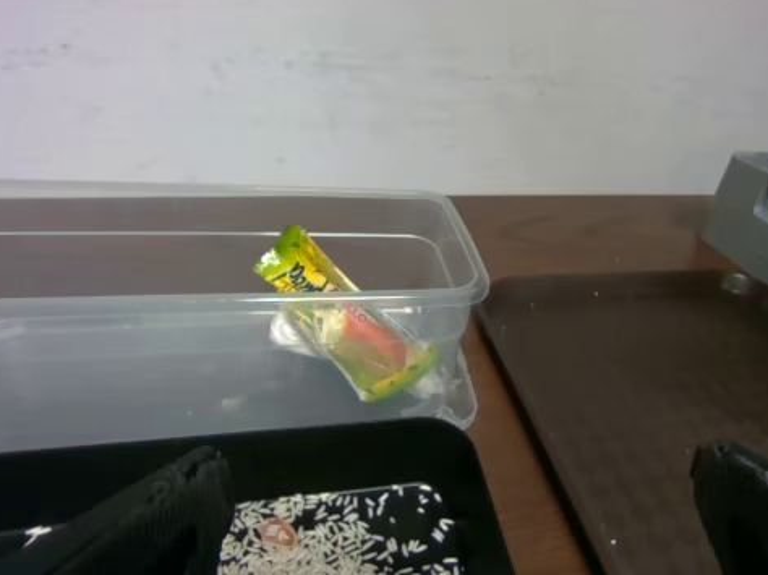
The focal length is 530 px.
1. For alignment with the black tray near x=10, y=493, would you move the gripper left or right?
Pretty sure it's left.
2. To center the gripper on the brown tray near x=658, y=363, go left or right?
Right, I think.
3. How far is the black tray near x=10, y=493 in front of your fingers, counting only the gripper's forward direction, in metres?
Around 0.093 m to go.
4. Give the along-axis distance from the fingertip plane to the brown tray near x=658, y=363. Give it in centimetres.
The brown tray near x=658, y=363: 25.9 cm.
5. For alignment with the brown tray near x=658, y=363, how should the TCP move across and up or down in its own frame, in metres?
You'd move 0.150 m to the right and 0.156 m down.
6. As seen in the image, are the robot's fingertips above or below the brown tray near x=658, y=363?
The robot's fingertips appear below the brown tray near x=658, y=363 in the image.
